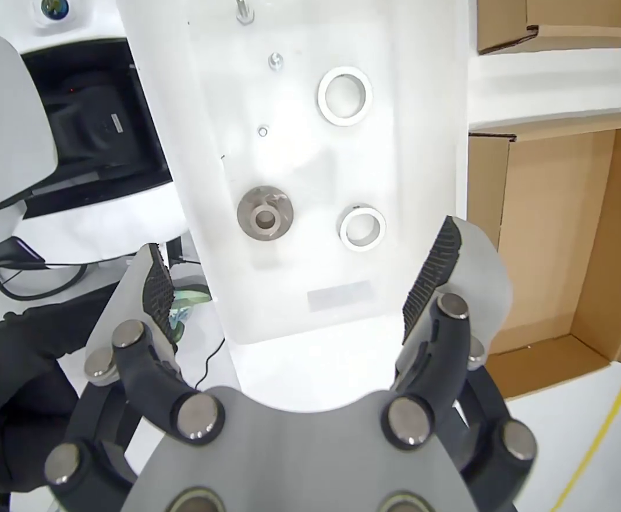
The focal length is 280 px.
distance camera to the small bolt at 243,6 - 7.3 in
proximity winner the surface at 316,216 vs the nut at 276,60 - the nut at 276,60
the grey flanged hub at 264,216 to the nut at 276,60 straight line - 5.6 in
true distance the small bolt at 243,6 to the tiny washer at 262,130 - 3.7 in
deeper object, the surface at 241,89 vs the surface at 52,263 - the surface at 52,263
